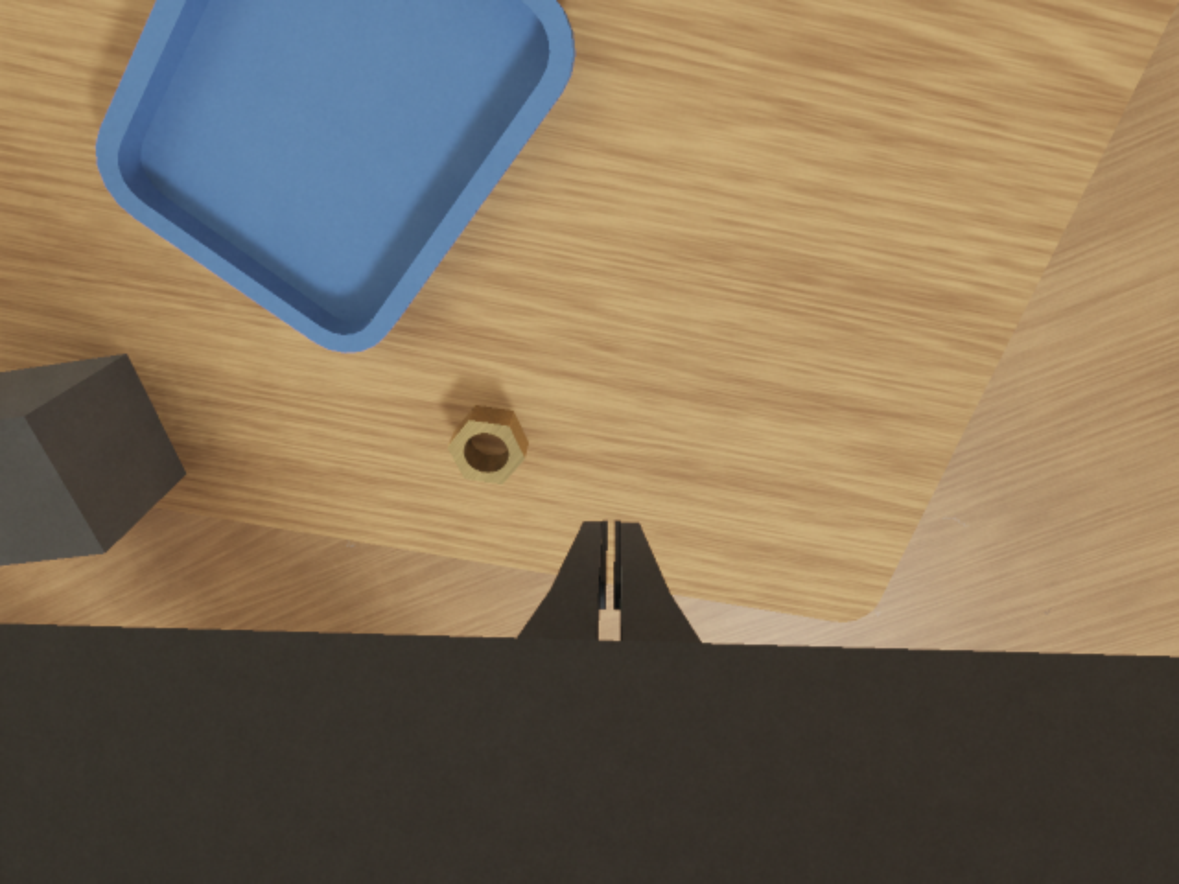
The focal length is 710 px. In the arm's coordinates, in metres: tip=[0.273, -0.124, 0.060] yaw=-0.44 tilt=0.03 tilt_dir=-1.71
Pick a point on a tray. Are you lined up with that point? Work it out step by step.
Tray: at (328, 142)
Going straight down, the gripper lands at: (612, 332)
Offset right in the picture: about -0.068 m
Offset up in the picture: about 0.049 m
Picture right, in the arm's axes = (cos(yaw), sin(yaw)) = (cos(-0.44), sin(-0.44)) = (0.905, -0.426)
Picture up, in the arm's axes = (-sin(yaw), cos(yaw)) = (0.426, 0.905)
Move = offset right * picture right + offset up * picture up = -0.068 * (0.905, -0.426) + 0.049 * (0.426, 0.905) = (-0.041, 0.073) m
Goal = tip + move = (0.273, -0.124) + (-0.041, 0.073) = (0.232, -0.051) m
Length of the move = sqrt((-0.041)^2 + 0.073^2) = 0.084 m
Lined up (within 0.02 m)? 0.084 >= 0.02, so no
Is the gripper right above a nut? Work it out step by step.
Nut: at (481, 461)
Going straight down, the gripper lands at: (612, 332)
Offset right in the picture: about -0.037 m
Offset up in the picture: about -0.038 m
Picture right, in the arm's axes = (cos(yaw), sin(yaw)) = (cos(-0.44), sin(-0.44)) = (0.905, -0.426)
Picture up, in the arm's axes = (-sin(yaw), cos(yaw)) = (0.426, 0.905)
Move = offset right * picture right + offset up * picture up = -0.037 * (0.905, -0.426) + (-0.038) * (0.426, 0.905) = (-0.050, -0.019) m
Goal = tip + move = (0.273, -0.124) + (-0.050, -0.019) = (0.223, -0.143) m
Length of the move = sqrt((-0.050)^2 + (-0.019)^2) = 0.053 m
Lined up (within 0.02 m)? 0.053 >= 0.02, so no
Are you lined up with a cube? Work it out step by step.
Cube: at (78, 459)
Going straight down, the gripper lands at: (612, 332)
Offset right in the picture: about -0.134 m
Offset up in the picture: about -0.023 m
Picture right, in the arm's axes = (cos(yaw), sin(yaw)) = (cos(-0.44), sin(-0.44)) = (0.905, -0.426)
Picture up, in the arm's axes = (-sin(yaw), cos(yaw)) = (0.426, 0.905)
Move = offset right * picture right + offset up * picture up = -0.134 * (0.905, -0.426) + (-0.023) * (0.426, 0.905) = (-0.131, 0.036) m
Goal = tip + move = (0.273, -0.124) + (-0.131, 0.036) = (0.142, -0.088) m
Length of the move = sqrt((-0.131)^2 + 0.036^2) = 0.136 m
Lined up (within 0.02 m)? 0.136 >= 0.02, so no
